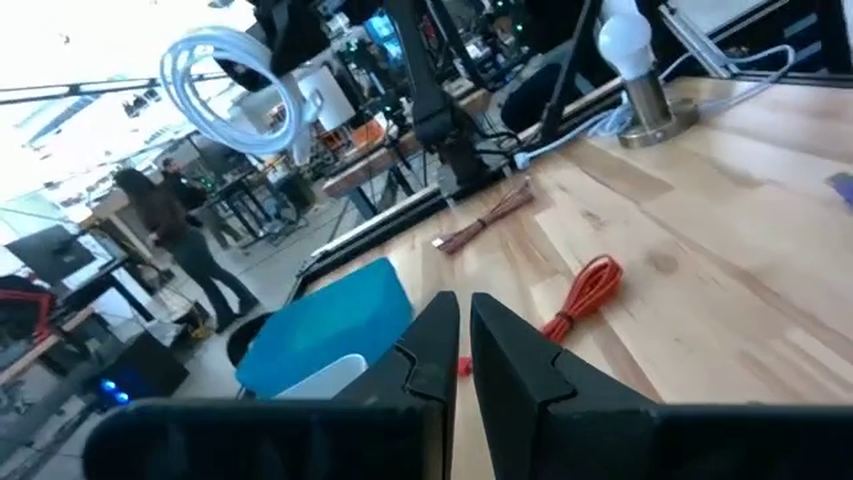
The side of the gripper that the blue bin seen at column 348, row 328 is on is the left.
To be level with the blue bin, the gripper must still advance 270 mm.
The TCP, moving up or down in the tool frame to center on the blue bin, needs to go 165 mm down.
